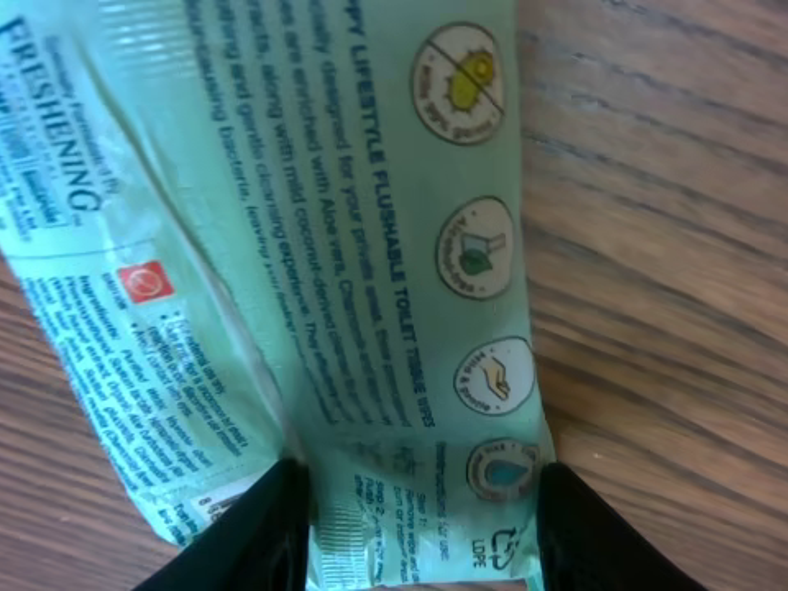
[INFO] gripper move toward the printed label at 448,74: 0.2 centimeters right, 6.8 centimeters up, 0.3 centimeters back
